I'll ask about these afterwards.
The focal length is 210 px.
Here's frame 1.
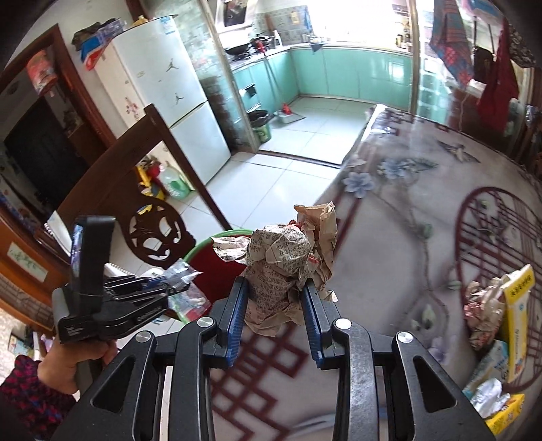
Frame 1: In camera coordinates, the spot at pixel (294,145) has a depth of 1.735 metres.
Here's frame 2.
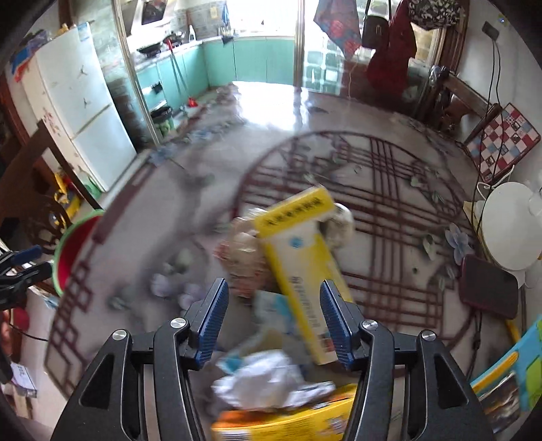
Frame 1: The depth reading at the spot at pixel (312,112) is 2.078 metres.
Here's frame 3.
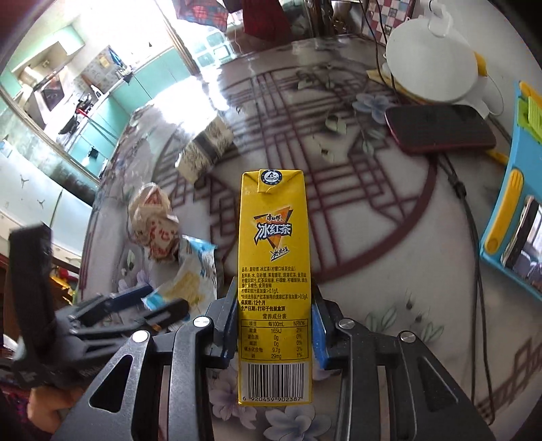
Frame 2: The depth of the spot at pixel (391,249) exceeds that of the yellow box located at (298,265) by 0.073 metres.
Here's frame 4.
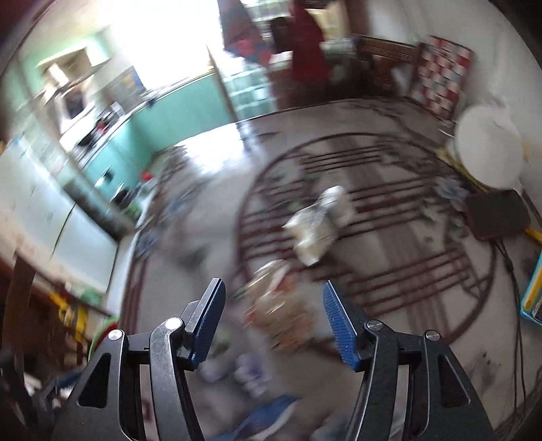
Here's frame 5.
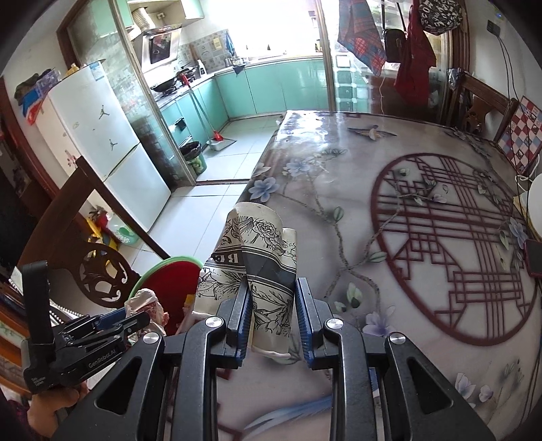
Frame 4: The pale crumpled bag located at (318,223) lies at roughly 0.230 metres from the camera.
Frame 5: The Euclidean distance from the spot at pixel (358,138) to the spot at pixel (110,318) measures 0.593 metres.
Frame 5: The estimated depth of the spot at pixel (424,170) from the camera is 0.342 metres.
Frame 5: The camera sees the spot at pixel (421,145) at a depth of 0.397 metres.
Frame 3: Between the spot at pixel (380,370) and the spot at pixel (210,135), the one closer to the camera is the spot at pixel (380,370).
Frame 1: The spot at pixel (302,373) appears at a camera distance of 0.203 metres.
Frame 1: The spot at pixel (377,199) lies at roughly 0.319 metres from the camera.
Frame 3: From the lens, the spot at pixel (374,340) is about 0.065 metres away.
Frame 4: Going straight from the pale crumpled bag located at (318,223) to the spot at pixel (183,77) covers 2.929 metres.
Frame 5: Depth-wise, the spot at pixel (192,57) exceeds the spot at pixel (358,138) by 1.739 metres.
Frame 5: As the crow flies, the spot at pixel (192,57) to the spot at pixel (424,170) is 3.438 metres.
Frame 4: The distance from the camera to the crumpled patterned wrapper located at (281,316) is 0.174 metres.
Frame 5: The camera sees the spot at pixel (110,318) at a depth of 0.180 metres.
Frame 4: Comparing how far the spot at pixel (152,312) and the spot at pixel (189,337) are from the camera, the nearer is the spot at pixel (189,337).
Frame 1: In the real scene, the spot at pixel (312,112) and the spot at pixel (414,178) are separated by 2.148 metres, point to point.
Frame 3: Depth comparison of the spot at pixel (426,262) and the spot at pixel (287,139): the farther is the spot at pixel (287,139).
